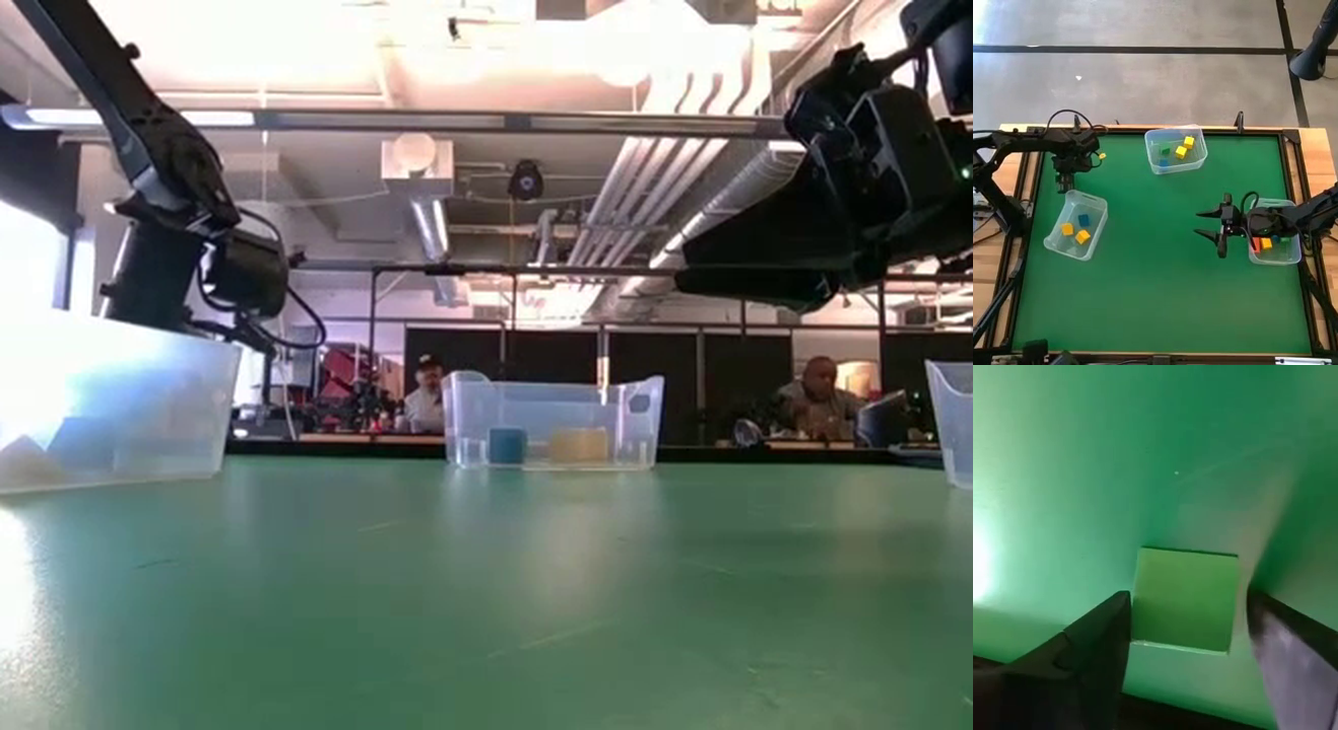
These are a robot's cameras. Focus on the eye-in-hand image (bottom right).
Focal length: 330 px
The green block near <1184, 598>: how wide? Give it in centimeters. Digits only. 3.0
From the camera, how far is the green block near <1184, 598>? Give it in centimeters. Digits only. 9.4
